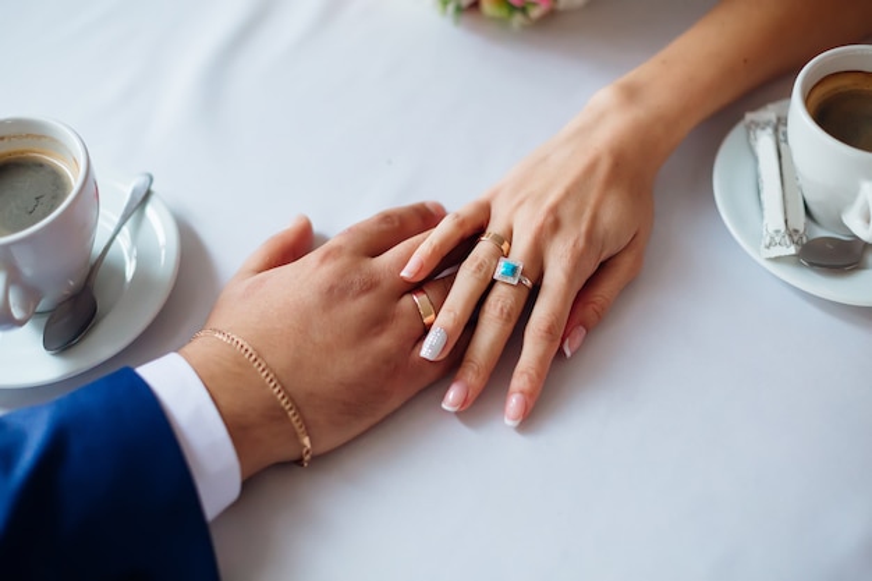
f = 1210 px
How far is the surface at 153,138 from where the picture was taken? Answer: 0.750 metres.
Which is the more faraway one, the white shirt cuff at 197,431 or the surface at 374,248? Answer: The surface at 374,248.
Is the surface at 449,464 less than 0.5 metres from the camera? Reply YES or NO. Answer: NO.
What depth would a depth sensor at the camera report for the teaspoon on saucer at 85,297? Answer: 0.656 metres.
Estimate the real-world distance between the teaspoon on saucer at 85,297 and the gold chain bracelet at 269,383. Answer: 0.119 metres.
